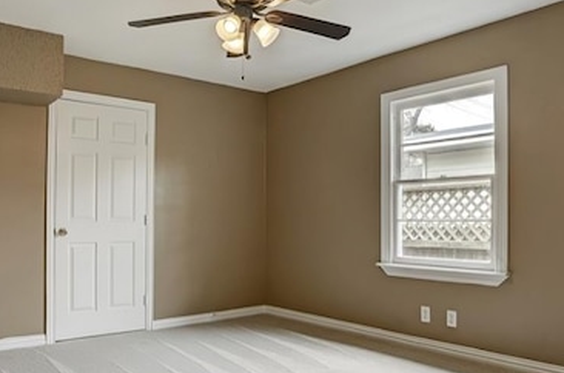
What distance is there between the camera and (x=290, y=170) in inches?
233

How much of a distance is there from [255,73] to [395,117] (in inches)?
59.3

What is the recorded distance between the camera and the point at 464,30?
4294 mm

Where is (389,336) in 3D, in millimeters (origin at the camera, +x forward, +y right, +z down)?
(4822, 920, 1293)

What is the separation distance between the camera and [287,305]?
5921mm

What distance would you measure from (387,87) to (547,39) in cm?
140

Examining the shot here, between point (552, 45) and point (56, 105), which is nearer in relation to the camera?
point (552, 45)

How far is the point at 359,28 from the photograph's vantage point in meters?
4.24

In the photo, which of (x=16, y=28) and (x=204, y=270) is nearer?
(x=16, y=28)

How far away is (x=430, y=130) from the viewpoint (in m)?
4.63

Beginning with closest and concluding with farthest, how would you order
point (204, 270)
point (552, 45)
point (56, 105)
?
point (552, 45) → point (56, 105) → point (204, 270)

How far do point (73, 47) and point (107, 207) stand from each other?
1.44 metres

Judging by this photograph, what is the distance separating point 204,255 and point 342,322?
5.12ft

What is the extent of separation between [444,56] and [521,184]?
121cm

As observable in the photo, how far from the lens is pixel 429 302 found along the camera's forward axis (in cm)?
454

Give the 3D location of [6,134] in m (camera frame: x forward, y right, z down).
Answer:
(4.48, -2.24, -0.42)

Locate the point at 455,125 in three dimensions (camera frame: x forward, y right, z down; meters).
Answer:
(4.44, 1.37, -0.48)

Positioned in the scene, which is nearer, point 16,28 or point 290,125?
point 16,28

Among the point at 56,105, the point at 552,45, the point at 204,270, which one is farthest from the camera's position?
the point at 204,270

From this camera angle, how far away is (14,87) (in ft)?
13.3

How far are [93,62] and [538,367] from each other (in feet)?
14.2

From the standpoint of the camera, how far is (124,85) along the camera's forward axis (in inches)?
204

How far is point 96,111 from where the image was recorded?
5002 millimetres
